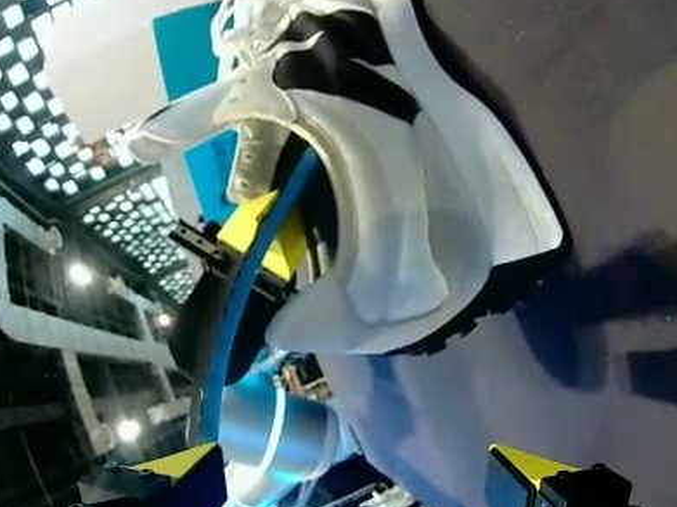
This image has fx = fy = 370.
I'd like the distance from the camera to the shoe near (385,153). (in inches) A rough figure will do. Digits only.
5
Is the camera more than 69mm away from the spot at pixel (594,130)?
Yes
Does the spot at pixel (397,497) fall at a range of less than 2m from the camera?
No
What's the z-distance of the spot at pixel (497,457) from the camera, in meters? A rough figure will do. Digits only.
0.09
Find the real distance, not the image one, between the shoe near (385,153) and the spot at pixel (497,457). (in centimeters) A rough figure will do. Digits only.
11
